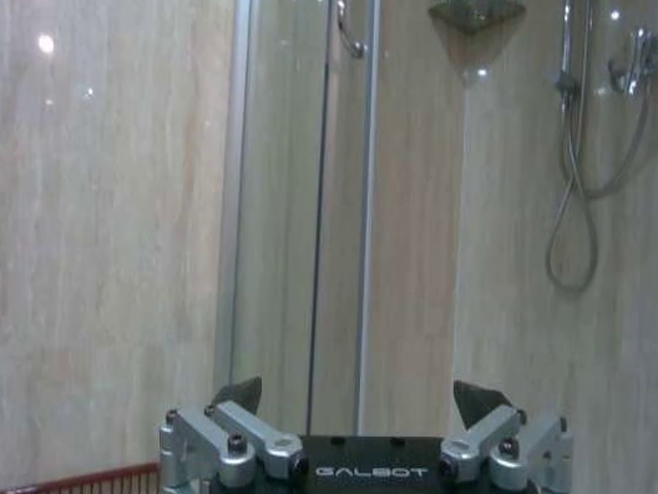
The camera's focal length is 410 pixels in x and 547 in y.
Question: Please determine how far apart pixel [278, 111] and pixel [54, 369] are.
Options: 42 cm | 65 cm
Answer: 65 cm

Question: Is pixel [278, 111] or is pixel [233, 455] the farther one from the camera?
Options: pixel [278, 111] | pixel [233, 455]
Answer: pixel [278, 111]

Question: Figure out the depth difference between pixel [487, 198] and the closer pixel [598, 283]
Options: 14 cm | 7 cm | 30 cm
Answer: 30 cm

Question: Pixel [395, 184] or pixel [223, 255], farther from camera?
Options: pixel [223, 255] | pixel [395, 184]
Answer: pixel [395, 184]

